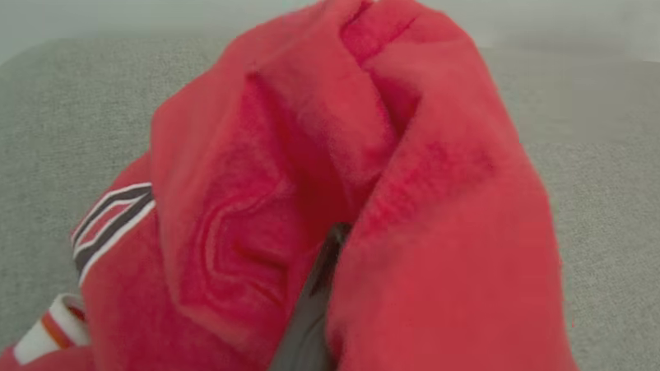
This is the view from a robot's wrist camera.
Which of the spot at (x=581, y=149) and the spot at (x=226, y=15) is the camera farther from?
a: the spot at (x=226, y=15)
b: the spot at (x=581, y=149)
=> a
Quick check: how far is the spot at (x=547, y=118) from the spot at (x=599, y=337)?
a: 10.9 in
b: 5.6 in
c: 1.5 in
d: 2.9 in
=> b
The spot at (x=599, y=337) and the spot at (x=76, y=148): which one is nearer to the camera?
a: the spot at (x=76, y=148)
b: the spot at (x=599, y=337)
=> b
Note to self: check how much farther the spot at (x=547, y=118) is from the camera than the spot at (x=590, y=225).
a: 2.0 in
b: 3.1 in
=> a
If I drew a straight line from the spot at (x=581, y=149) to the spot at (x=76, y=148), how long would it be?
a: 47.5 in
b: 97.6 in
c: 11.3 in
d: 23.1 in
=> c
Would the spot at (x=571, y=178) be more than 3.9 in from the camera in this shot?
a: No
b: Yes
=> b
